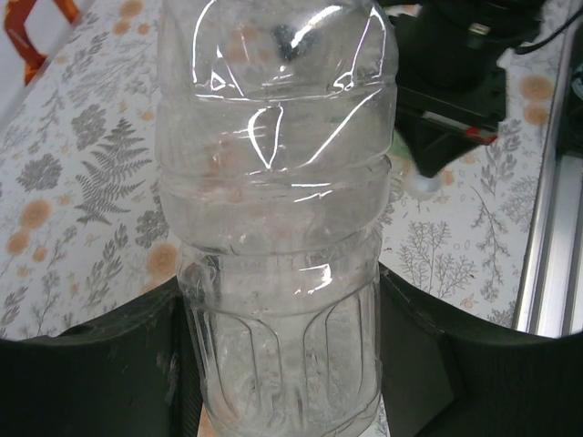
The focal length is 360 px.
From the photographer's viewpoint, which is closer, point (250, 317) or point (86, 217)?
point (250, 317)

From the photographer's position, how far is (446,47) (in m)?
0.196

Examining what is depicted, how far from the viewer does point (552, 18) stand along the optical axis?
1.570 feet

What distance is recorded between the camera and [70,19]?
0.594 metres

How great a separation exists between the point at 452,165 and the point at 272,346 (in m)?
0.396

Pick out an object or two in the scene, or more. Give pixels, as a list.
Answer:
- bottle [278,182]

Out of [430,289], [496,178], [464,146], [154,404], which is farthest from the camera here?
[496,178]

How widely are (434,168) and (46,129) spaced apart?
0.521 metres

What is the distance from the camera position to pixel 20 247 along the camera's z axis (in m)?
0.447

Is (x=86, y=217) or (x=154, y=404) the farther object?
(x=86, y=217)

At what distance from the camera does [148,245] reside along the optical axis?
42.9 centimetres

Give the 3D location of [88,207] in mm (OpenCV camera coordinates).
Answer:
(-256, -16, 456)

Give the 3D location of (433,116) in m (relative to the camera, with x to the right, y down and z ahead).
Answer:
(0.094, -0.066, 0.229)

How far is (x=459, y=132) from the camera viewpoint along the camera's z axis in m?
0.232

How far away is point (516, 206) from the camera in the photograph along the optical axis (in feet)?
1.305

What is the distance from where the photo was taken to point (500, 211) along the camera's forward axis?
39.8 cm

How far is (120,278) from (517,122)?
1.688 ft

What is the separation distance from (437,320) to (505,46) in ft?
0.587
